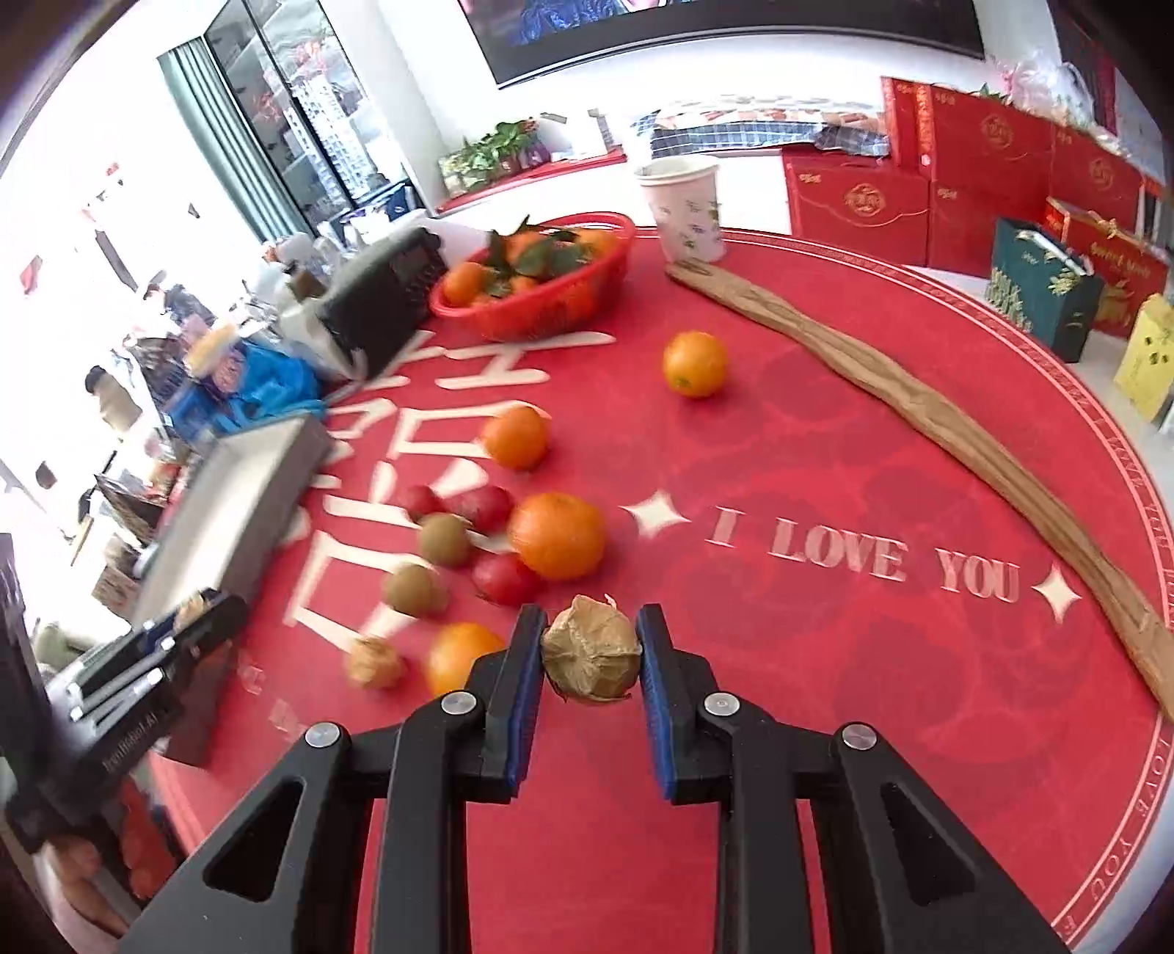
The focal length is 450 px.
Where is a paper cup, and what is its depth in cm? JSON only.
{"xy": [679, 187], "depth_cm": 27.1}
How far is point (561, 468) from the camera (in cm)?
23.5
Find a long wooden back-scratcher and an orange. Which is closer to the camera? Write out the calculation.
Long wooden back-scratcher: pixel (874, 372), depth ≈ 19.9 cm
Orange: pixel (556, 534), depth ≈ 17.2 cm
Depths: 17.2 < 19.9
Answer: orange
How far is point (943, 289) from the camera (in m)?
0.234
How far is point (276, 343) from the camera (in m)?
0.365
